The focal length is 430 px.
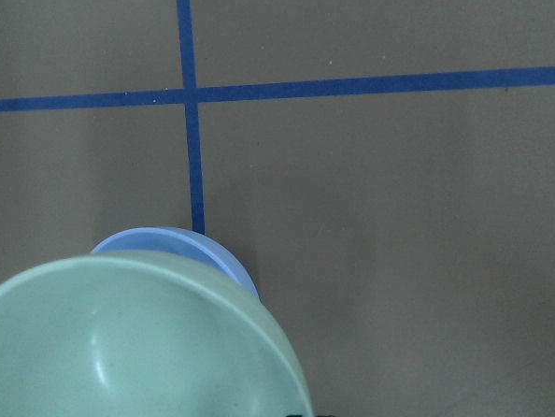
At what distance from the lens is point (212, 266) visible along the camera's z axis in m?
0.264

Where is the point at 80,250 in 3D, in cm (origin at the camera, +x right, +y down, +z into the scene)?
(-16.0, 3.4, 34.9)

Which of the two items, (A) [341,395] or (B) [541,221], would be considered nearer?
(B) [541,221]

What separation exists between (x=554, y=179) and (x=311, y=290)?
162 mm

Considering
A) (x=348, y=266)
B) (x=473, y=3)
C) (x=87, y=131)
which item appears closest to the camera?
(x=473, y=3)

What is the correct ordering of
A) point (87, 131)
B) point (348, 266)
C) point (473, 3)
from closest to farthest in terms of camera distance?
1. point (473, 3)
2. point (348, 266)
3. point (87, 131)

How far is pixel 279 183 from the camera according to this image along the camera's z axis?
293 millimetres

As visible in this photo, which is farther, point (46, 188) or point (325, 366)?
point (46, 188)

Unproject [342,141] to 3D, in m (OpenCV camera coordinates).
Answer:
(0.042, -0.043, 0.276)

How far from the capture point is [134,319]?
19.3cm

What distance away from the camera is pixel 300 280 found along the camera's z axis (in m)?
0.301

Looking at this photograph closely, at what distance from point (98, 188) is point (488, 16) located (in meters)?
0.287

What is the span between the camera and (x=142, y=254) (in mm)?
174

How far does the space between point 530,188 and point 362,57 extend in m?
0.125

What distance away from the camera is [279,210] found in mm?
296

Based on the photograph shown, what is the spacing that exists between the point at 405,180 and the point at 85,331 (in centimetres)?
19.6

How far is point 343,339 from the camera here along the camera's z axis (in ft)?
0.987

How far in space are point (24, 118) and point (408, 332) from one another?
33.1 centimetres

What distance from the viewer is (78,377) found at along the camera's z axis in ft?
0.618

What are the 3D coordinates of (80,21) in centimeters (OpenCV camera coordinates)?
(-14.3, -13.6, 31.1)

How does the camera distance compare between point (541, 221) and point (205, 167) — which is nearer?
point (541, 221)

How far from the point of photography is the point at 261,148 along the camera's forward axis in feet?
0.957

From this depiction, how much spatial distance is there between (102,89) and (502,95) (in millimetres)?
268
